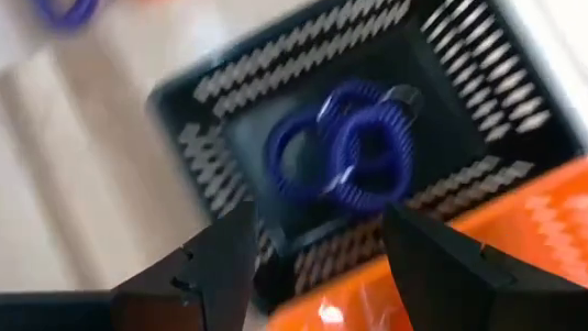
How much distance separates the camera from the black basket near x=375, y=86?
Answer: Close to 0.198 meters.
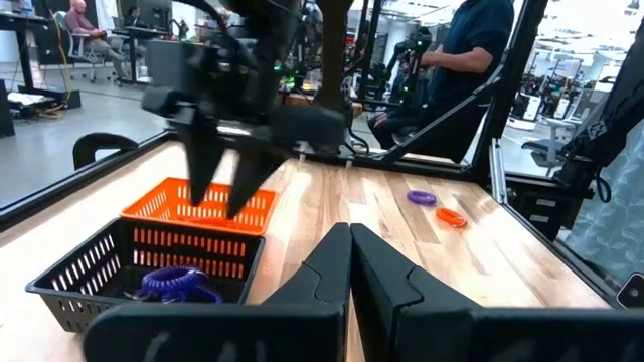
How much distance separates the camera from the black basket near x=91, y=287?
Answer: Close to 0.296 meters.
